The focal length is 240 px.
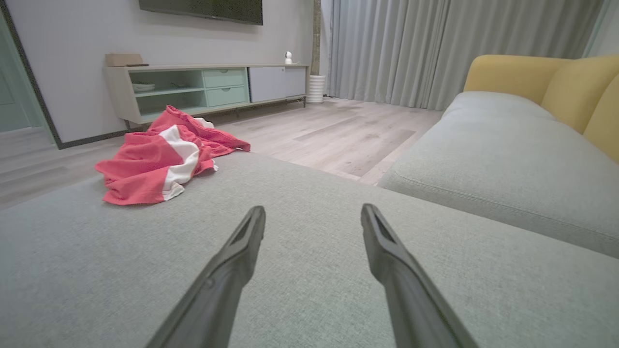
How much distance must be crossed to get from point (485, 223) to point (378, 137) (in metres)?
1.76

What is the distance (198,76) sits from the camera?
1.91 meters

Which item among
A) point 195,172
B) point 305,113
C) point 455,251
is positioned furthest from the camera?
point 305,113

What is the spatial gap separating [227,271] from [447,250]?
24.4 centimetres

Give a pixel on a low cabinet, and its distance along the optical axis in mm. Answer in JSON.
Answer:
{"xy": [207, 87], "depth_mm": 1965}

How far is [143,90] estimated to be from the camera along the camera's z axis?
1730mm

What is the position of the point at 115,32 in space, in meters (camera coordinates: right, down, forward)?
(-1.416, -1.176, 1.657)

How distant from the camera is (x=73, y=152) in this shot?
157.3cm

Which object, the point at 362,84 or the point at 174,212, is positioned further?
the point at 362,84

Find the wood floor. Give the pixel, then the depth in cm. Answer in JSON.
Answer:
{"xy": [339, 130], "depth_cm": 214.5}

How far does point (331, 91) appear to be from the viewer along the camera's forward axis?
13.139 feet

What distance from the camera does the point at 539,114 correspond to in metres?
1.16

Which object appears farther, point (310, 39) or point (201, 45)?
point (310, 39)

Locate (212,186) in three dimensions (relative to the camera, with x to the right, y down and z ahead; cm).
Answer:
(-15.1, -1.1, 36.7)

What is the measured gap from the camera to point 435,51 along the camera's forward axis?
2985 millimetres

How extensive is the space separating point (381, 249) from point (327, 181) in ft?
1.09

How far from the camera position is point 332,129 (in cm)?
217.3

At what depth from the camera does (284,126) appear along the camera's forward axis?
88.00 inches

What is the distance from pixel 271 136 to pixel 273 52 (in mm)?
1551
